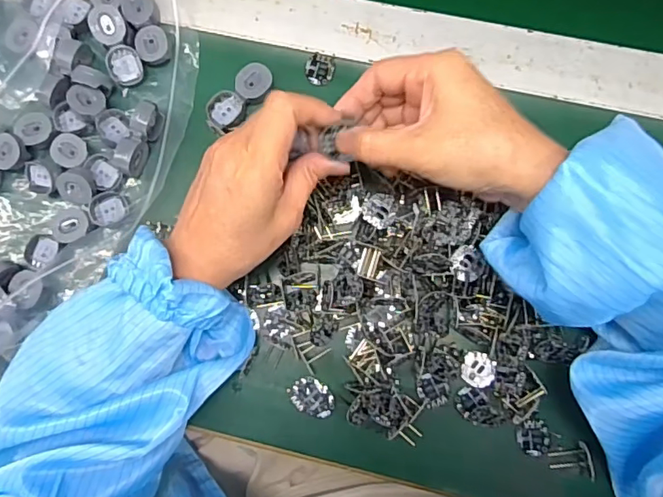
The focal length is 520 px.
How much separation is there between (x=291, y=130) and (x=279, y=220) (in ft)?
0.187

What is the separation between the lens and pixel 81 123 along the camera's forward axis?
39.4 centimetres

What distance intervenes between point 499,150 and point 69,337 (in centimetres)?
28.1

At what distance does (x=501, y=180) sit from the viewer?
289 millimetres

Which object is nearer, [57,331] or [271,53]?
[57,331]

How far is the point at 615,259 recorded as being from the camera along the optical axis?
0.890ft

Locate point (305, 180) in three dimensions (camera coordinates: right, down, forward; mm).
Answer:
(-16, -43, 330)

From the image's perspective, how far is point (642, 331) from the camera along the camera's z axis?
328 millimetres

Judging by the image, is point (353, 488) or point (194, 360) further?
point (353, 488)

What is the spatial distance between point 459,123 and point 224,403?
0.833ft

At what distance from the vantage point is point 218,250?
0.310 meters

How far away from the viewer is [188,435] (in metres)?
0.487

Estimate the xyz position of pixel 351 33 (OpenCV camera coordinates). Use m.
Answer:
(0.015, -0.166, 0.407)

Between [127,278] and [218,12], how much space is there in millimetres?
227

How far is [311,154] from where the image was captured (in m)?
0.330

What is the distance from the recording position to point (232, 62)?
0.405m

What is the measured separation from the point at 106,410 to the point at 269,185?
0.549 ft

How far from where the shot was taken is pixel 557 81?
40.4cm

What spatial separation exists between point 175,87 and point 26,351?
0.726ft

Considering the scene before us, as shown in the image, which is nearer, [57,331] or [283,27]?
[57,331]

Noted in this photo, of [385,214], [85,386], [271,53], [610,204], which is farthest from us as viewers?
[271,53]

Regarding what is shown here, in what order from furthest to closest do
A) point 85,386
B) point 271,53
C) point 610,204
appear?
point 271,53 → point 85,386 → point 610,204

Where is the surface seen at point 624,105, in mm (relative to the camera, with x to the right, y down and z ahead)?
(215, -105, 400)
